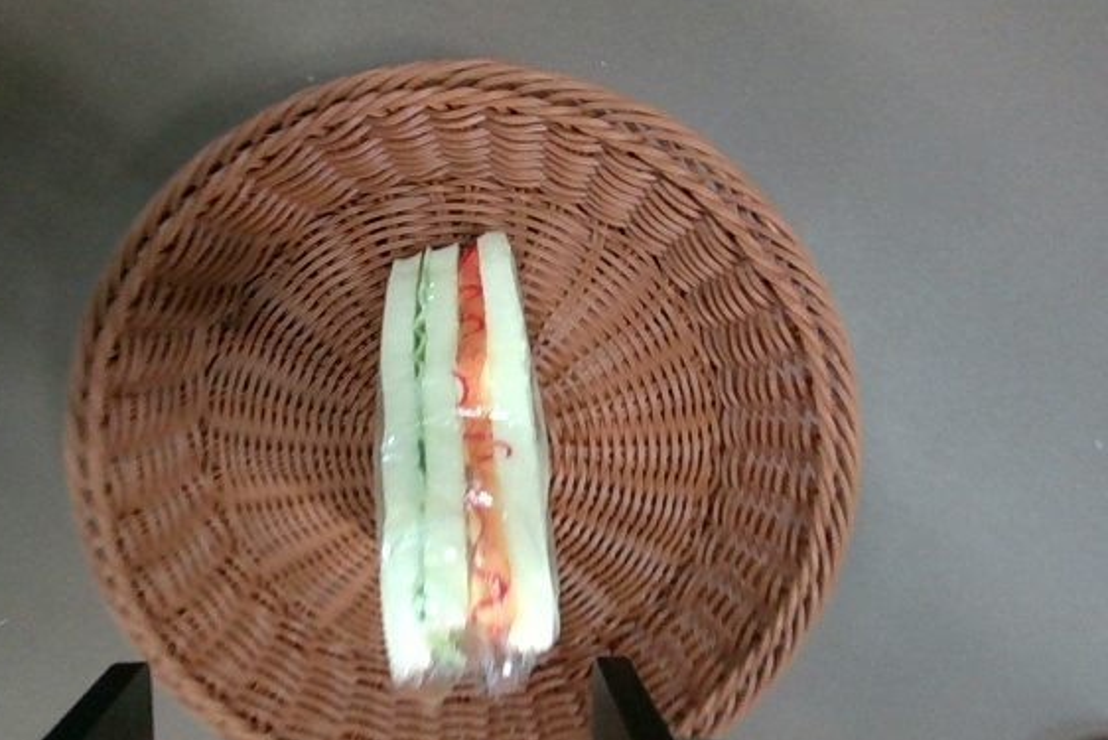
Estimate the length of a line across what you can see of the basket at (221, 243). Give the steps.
True size ≈ 28.9 cm
Edges: (115, 613), (806, 261)
Size in the image = √((806 − 115)² + (613 − 261)²) = 775 px
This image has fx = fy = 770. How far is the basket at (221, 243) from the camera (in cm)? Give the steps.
Distance from the camera = focal length × true size ÷ size in the image = 770 × 28.9 ÷ 775 = 28.7 cm
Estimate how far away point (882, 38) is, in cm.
29.8
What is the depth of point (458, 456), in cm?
23.4
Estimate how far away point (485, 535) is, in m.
0.221
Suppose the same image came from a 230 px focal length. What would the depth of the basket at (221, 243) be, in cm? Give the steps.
Distance from the camera = focal length × true size ÷ size in the image = 230 × 28.9 ÷ 775 = 8.6 cm
